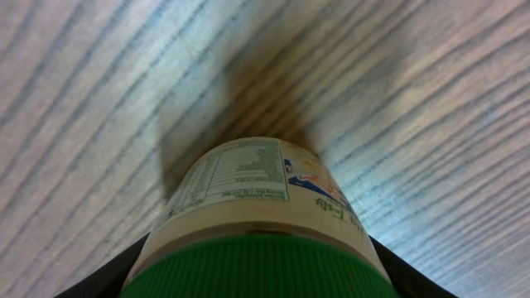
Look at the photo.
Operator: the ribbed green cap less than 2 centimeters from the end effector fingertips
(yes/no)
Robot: no
